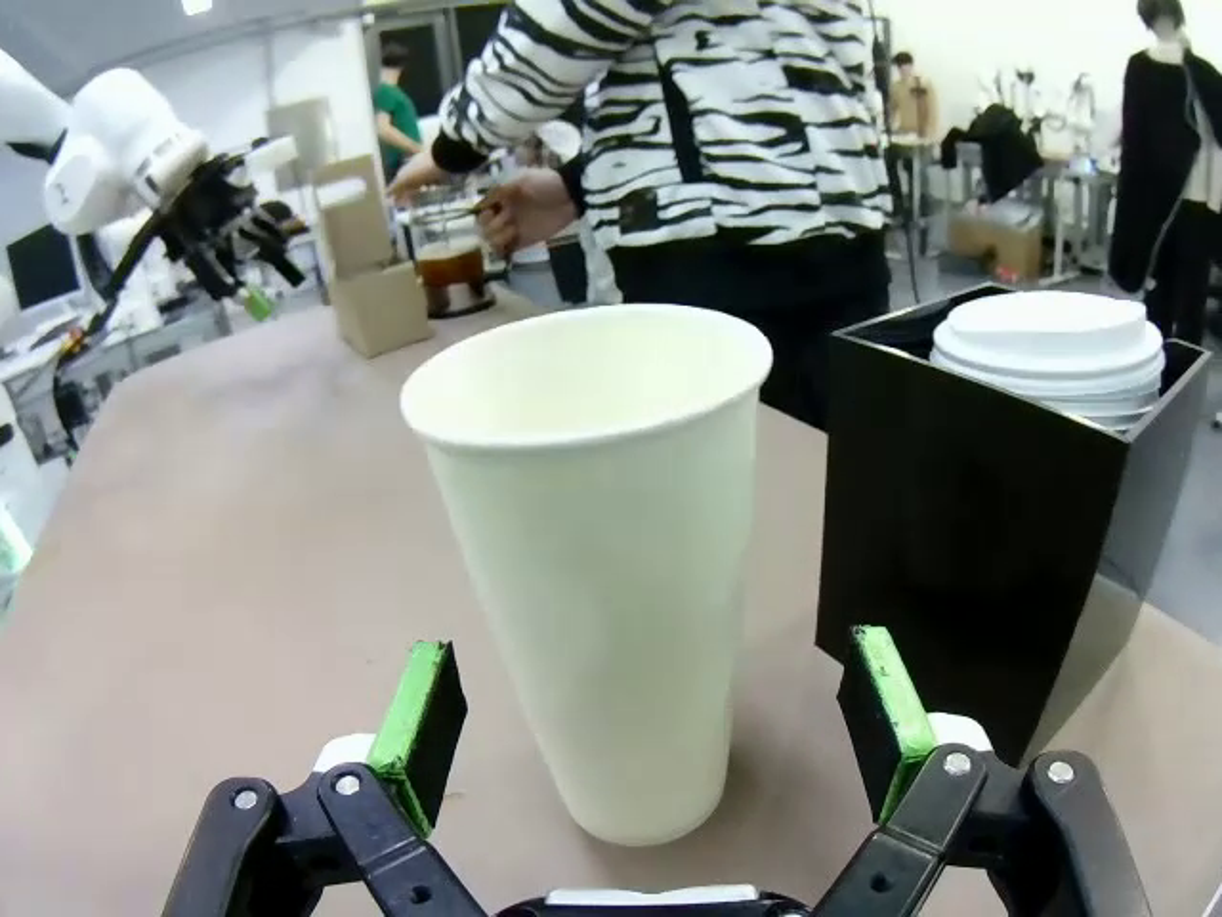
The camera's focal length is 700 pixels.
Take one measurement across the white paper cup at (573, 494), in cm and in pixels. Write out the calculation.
True size: about 13.7 cm
Edges: (545, 758), (593, 308)
Size in pixels = sqrt((593 - 545)^2 + (758 - 308)^2) = 453 px
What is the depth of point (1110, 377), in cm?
17.6
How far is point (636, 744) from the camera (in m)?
0.179
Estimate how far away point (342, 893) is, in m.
0.202
